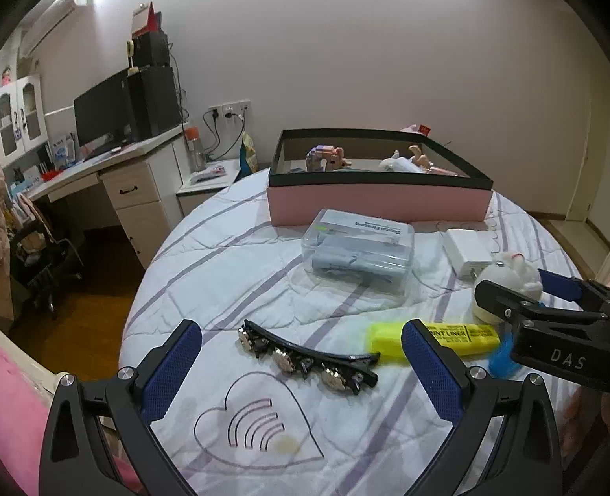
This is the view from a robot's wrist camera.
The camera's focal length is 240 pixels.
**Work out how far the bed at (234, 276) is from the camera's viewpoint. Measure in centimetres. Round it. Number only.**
20

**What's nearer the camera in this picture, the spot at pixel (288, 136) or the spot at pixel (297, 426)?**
spot at pixel (297, 426)

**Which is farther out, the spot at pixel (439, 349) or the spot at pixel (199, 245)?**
spot at pixel (199, 245)

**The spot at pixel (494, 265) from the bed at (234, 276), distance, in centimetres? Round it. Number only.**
21

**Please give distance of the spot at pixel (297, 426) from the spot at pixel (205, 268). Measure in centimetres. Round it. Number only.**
15

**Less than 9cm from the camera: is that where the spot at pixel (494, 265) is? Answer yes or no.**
No

